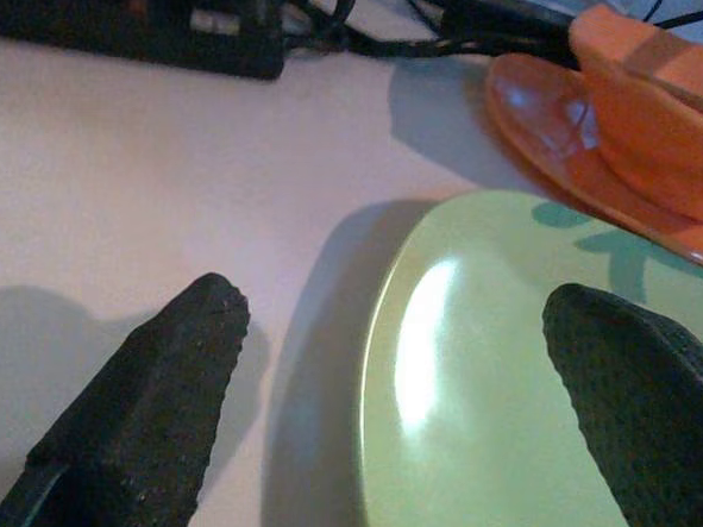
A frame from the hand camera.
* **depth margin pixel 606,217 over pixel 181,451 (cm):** 17.3
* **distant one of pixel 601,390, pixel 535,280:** pixel 535,280
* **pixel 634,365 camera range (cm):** 7.3
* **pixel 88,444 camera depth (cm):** 5.7
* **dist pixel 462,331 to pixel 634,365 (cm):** 8.7
